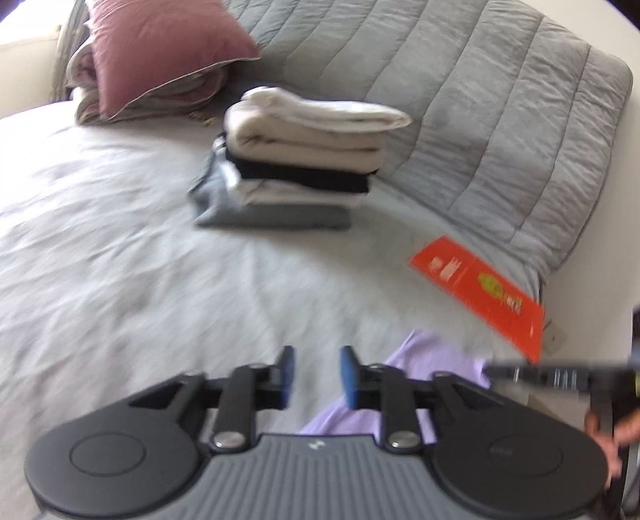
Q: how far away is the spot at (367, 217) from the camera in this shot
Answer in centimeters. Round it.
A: approximately 48 cm
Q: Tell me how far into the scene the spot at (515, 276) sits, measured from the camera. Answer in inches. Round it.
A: approximately 19 in
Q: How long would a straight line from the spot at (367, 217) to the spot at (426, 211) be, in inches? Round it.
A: approximately 6 in
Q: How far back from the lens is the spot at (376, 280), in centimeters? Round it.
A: approximately 35 cm
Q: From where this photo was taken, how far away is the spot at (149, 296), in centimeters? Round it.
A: approximately 23 cm
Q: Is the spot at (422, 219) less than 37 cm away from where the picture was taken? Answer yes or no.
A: no
